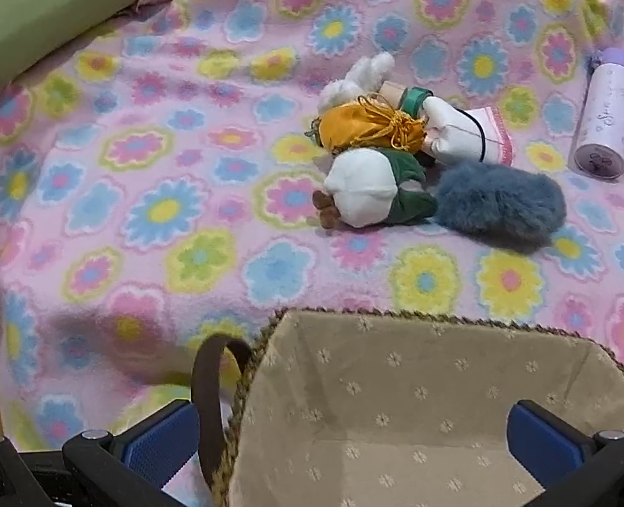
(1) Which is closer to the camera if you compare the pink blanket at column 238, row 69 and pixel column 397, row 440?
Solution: Pixel column 397, row 440
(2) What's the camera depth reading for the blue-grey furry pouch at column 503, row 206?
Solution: 0.327m
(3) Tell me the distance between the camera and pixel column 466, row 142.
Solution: 0.388m
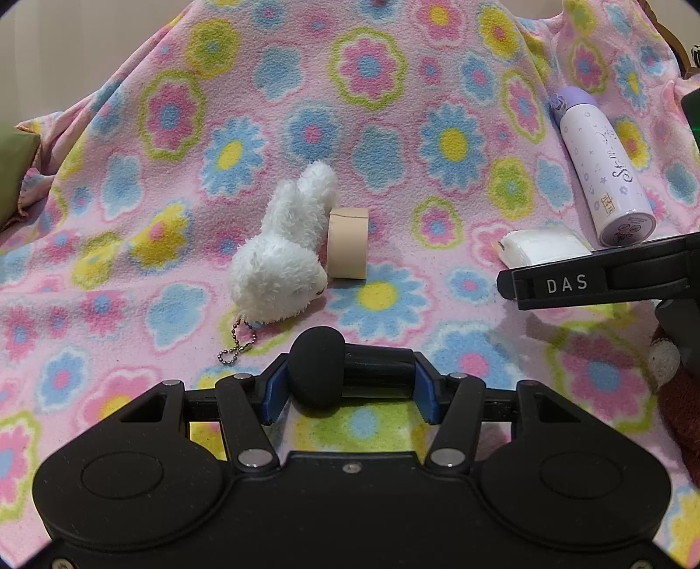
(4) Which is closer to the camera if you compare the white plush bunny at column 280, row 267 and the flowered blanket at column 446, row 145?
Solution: The white plush bunny
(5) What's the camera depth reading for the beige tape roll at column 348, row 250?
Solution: 0.201m
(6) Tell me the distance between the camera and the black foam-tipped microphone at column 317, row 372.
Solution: 0.127m
